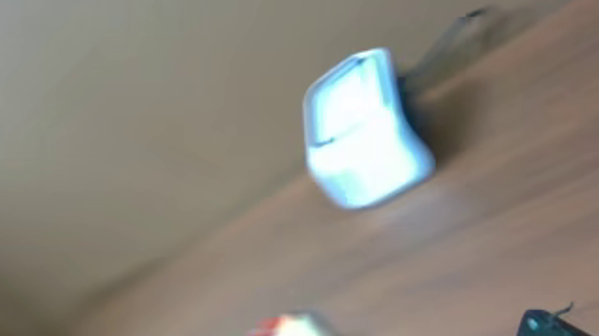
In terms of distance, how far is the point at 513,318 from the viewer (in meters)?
0.365

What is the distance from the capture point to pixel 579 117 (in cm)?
44.3

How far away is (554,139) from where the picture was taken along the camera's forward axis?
1.460 ft

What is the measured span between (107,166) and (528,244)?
58.6 cm

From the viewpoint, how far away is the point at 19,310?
106.4 centimetres

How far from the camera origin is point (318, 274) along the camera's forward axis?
0.549 m

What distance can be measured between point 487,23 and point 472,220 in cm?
24.3

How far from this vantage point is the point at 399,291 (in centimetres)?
45.5

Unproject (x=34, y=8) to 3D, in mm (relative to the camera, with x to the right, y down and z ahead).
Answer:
(-319, -191, 687)

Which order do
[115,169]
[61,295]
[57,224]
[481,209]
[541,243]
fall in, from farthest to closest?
[61,295] → [57,224] → [115,169] → [481,209] → [541,243]

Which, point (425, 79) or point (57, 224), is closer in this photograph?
point (425, 79)

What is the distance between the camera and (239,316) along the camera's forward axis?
23.70 inches

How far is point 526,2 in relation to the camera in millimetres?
586

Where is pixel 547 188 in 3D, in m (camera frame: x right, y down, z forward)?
(0.157, 0.012, 0.417)

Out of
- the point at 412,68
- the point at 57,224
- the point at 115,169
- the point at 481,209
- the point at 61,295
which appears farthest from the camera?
the point at 61,295

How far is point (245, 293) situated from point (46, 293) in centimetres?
54.4

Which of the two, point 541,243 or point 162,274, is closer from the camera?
point 541,243

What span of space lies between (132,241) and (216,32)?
1.252 feet

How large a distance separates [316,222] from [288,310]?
4.28 inches

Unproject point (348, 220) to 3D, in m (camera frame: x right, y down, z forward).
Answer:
(0.042, 0.047, 0.577)

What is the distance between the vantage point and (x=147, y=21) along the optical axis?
672 mm

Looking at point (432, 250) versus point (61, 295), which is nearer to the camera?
point (432, 250)

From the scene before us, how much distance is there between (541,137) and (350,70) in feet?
0.628
